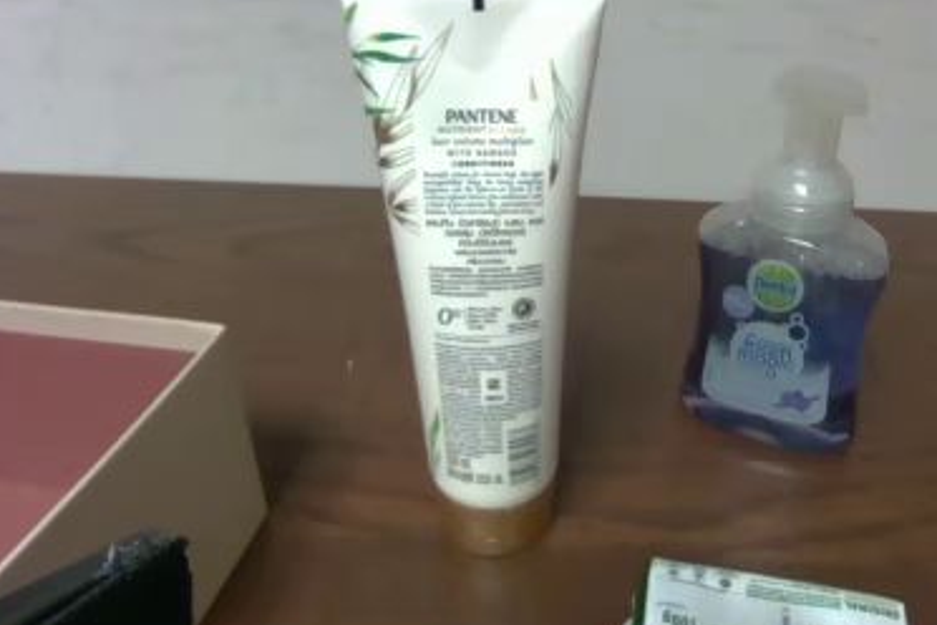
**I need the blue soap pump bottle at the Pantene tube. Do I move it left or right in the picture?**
Left.

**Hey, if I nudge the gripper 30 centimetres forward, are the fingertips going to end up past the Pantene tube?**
Yes.

